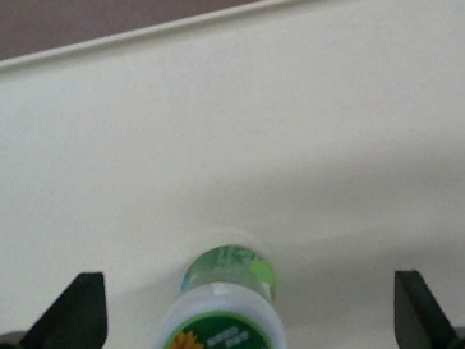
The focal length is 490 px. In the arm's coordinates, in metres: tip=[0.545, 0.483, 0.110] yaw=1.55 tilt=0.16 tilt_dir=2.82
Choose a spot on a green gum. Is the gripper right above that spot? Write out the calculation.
Green gum: at (221, 340)
Where the gripper would land: (257, 206)
Gap right in the image ≈ -0.013 m
Gap up in the image ≈ -0.036 m
Image right, in the arm's axes = (cos(yaw), sin(yaw)) = (cos(1.55), sin(1.55)) = (0.021, 1.000)
Image up, in the arm's axes = (-sin(yaw), cos(yaw)) = (-1.000, 0.021)
Move = gap right × image right + gap up × image up = -0.013 × (0.021, 1.000) + (-0.036) × (-1.000, 0.021) = (0.036, -0.014) m
Target = tip + move = (0.545, 0.483) + (0.036, -0.014) = (0.581, 0.469) m
Length of the move = √(0.036² + (-0.014)²) = 0.039 m
Lined up (within 0.02 m)? 0.039 ≥ 0.02, so no
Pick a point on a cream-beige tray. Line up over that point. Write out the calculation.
Cream-beige tray: at (380, 131)
Where the gripper would land: (257, 206)
Gap right in the image ≈ 0.070 m
Gap up in the image ≈ 0.040 m
Image right, in the arm's axes = (cos(yaw), sin(yaw)) = (cos(1.55), sin(1.55)) = (0.021, 1.000)
Image up, in the arm's axes = (-sin(yaw), cos(yaw)) = (-1.000, 0.021)
Move = gap right × image right + gap up × image up = 0.070 × (0.021, 1.000) + 0.040 × (-1.000, 0.021) = (-0.039, 0.071) m
Target = tip + move = (0.545, 0.483) + (-0.039, 0.071) = (0.506, 0.554) m
Length of the move = √((-0.039)² + 0.071²) = 0.081 m
Lined up already (within 0.02 m)? 0.081 ≥ 0.02, so no
